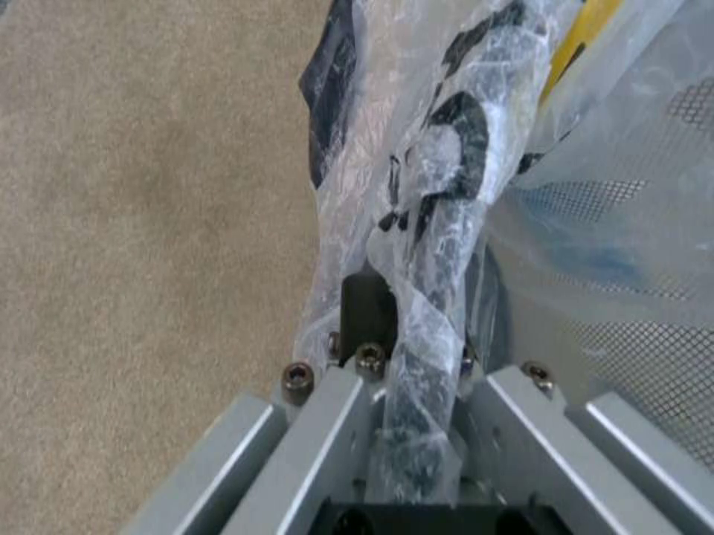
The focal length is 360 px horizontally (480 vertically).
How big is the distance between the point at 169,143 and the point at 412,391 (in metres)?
0.427

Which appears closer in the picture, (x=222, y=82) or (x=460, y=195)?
(x=460, y=195)

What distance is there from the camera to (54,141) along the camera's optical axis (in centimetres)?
40.6

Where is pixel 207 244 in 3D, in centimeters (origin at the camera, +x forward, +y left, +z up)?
(41.8, 17.1, 2.2)

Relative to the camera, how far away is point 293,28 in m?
0.473

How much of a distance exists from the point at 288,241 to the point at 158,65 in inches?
8.93

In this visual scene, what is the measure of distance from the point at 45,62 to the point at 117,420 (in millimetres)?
323

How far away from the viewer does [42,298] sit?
0.384 m

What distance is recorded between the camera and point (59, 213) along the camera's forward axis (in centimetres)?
39.7

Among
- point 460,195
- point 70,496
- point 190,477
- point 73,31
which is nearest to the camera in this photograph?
point 190,477

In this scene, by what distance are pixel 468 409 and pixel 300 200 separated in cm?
37.1

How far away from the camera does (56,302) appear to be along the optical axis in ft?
1.264

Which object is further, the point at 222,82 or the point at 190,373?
the point at 222,82

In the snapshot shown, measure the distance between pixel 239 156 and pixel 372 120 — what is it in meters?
0.318

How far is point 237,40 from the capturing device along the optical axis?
45.6 cm

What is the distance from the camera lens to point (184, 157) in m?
0.426

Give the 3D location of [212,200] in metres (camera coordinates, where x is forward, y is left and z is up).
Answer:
(0.426, 0.168, 0.062)

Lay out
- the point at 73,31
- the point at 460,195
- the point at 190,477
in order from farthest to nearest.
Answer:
1. the point at 73,31
2. the point at 460,195
3. the point at 190,477

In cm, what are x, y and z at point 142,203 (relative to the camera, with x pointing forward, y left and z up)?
(41.2, 24.4, 5.8)

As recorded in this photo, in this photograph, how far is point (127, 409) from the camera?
38.3 centimetres

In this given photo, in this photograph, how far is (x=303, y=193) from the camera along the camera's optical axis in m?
0.445

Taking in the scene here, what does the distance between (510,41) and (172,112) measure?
430mm
